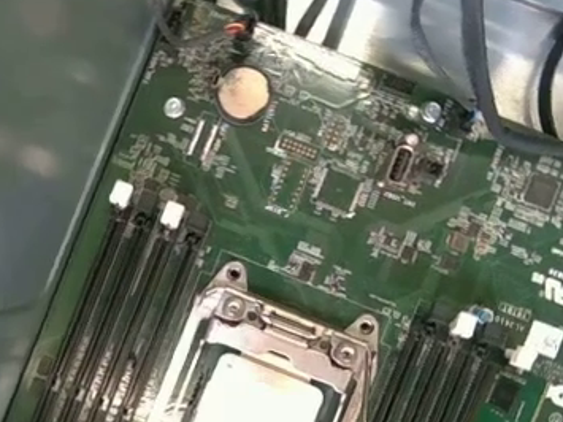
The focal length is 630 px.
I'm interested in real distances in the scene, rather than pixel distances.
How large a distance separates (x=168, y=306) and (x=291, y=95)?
96 mm

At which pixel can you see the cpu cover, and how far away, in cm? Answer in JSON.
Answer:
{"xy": [291, 319], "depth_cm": 24.1}

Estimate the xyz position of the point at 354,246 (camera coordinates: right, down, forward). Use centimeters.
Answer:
(2.8, 1.4, 25.0)

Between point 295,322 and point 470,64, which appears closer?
point 470,64

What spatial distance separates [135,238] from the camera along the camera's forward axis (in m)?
0.240

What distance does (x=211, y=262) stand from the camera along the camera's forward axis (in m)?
0.246

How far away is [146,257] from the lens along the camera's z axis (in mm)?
242

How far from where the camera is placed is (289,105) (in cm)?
25.2

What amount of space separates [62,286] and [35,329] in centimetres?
2.0

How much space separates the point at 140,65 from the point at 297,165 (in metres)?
0.072

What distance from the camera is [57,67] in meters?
0.169

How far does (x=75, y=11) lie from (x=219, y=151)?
0.305 feet

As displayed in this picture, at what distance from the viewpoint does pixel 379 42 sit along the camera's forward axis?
10.65 inches

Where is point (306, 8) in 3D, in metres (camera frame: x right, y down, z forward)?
(0.010, -0.084, 0.271)

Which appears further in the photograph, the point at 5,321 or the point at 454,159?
the point at 454,159

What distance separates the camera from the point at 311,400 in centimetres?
23.7

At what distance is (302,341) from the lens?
24.0 cm

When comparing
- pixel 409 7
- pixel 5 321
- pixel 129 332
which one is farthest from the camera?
pixel 409 7
